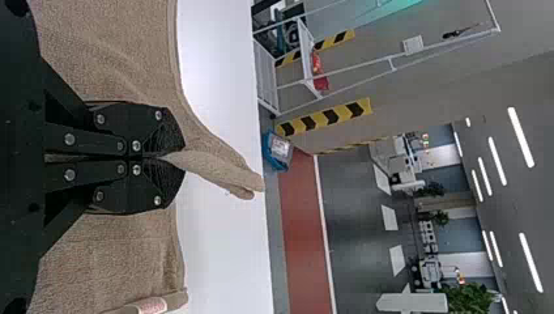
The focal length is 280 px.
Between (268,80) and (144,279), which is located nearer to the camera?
(144,279)

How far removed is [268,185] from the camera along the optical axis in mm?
2193

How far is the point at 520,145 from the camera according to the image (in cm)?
519.4

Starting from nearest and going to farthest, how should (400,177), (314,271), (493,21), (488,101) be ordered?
(493,21) → (488,101) → (314,271) → (400,177)

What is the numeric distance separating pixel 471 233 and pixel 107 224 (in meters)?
14.26

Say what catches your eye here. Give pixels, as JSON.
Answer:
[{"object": "towel", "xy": [216, 172]}]

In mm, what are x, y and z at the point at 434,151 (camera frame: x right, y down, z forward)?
(6306, -194, 11619)

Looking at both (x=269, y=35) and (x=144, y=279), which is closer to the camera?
(x=144, y=279)

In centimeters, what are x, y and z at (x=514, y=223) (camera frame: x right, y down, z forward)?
(551.9, 159.2, 665.8)

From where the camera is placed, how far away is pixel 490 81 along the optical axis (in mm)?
1815

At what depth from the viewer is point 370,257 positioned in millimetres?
4389

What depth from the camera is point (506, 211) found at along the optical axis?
7117mm

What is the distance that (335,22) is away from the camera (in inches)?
90.17

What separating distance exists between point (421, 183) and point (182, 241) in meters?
8.89

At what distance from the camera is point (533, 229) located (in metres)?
5.59

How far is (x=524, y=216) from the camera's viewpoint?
231.92 inches

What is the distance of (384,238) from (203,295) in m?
6.01

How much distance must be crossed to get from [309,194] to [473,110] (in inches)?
62.08
